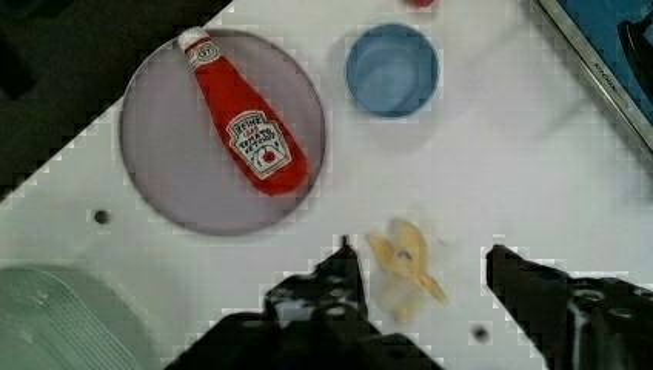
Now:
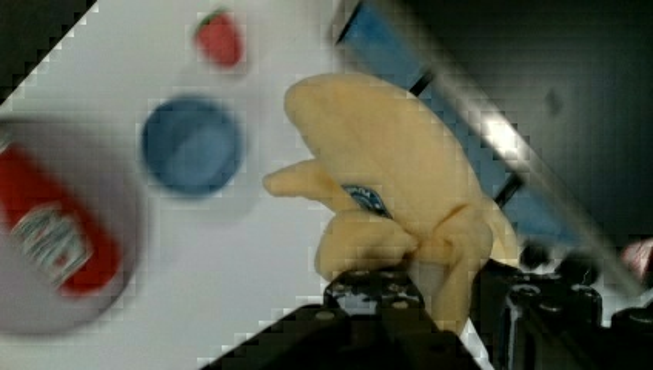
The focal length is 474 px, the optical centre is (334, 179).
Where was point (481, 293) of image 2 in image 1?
on the gripper
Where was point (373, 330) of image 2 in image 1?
on the gripper
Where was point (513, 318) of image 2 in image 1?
on the gripper
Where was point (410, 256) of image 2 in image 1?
moved
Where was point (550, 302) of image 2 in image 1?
on the gripper
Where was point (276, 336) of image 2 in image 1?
on the gripper
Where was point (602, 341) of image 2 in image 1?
on the gripper
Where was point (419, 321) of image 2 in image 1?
on the gripper
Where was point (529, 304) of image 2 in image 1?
on the gripper
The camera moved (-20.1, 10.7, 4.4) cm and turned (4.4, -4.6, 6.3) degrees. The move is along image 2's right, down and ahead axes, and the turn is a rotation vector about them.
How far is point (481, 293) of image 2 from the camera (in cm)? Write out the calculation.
In image 1: it moves with the camera, so can't triangulate
Estimated depth ≈ 15.3 cm
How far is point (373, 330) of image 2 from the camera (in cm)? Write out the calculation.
In image 1: it moves with the camera, so can't triangulate
Estimated depth ≈ 10.5 cm
